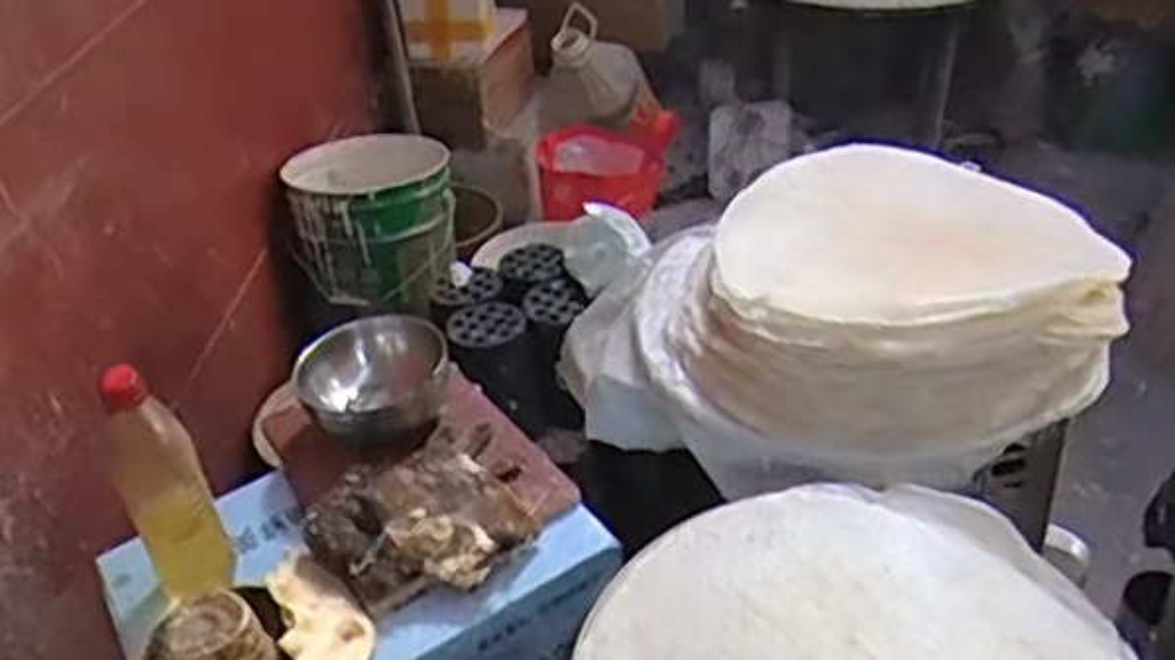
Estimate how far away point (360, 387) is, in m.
1.03
